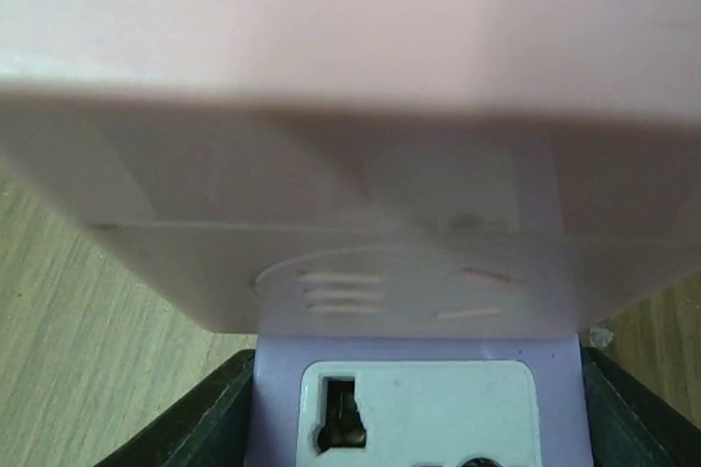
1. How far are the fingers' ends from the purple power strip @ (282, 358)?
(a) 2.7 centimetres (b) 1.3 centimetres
a
